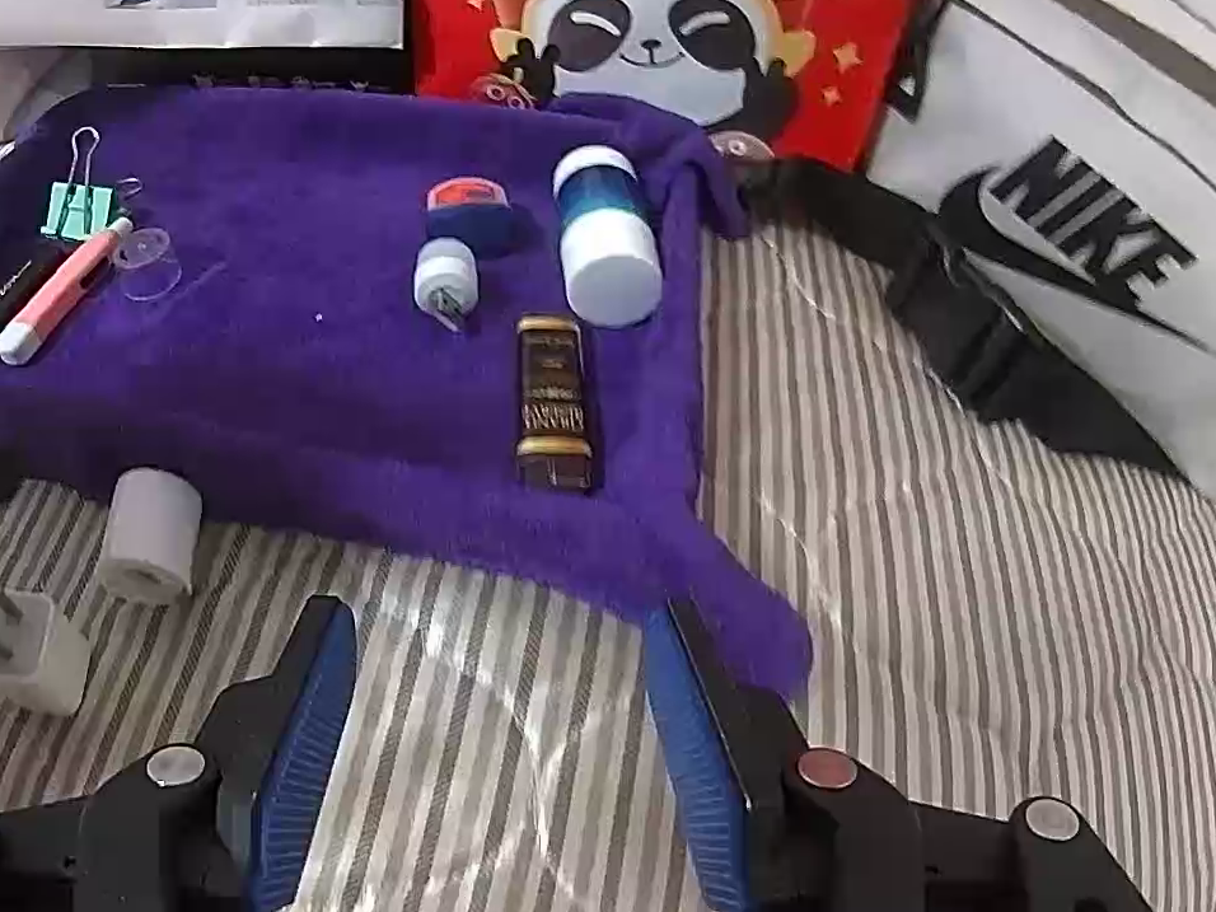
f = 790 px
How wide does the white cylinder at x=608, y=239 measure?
About 3.4 centimetres.
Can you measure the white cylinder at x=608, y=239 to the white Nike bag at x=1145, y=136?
It's about 22.6 centimetres.
